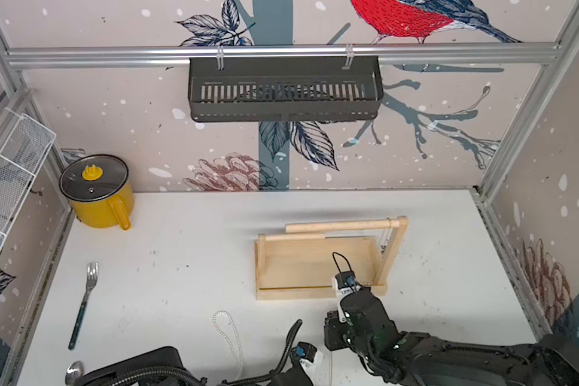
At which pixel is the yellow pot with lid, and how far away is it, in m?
(99, 190), 1.077 m
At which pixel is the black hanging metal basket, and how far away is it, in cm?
(247, 90), 107.7 cm
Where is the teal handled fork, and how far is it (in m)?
(93, 268), 1.055 m
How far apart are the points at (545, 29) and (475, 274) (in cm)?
55.3
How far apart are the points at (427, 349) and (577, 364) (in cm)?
18.8
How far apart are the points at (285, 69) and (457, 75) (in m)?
0.408
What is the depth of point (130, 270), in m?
1.066
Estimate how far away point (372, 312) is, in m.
0.704
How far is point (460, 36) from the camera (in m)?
0.940
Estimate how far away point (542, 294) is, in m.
1.030
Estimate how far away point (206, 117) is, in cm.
92.4
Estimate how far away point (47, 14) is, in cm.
89.5
